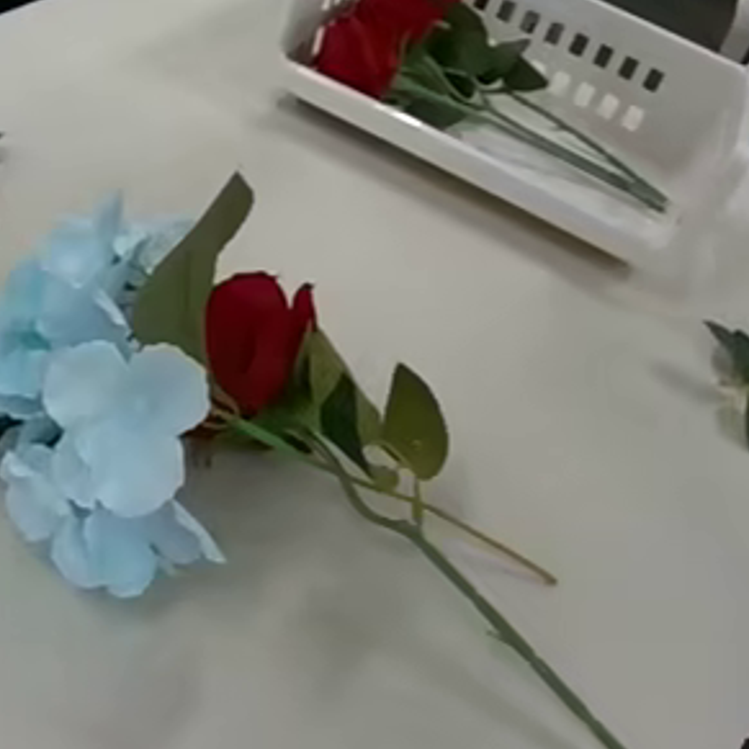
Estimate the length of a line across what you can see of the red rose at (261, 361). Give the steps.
Actual size: about 6.6 cm
Opposite edges: (261, 274), (261, 410)
Size in pixels = 410 - 274 = 136 px
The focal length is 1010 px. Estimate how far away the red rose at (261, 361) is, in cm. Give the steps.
Distance from the camera = focal length * actual size / size in pixels = 1010 * 6.6 / 136 = 49.0 cm
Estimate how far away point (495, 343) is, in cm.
62.7
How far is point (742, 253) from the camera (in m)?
0.846
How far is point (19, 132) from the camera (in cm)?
65.3
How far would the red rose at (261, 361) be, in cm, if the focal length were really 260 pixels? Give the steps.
Distance from the camera = focal length * actual size / size in pixels = 260 * 6.6 / 136 = 12.6 cm
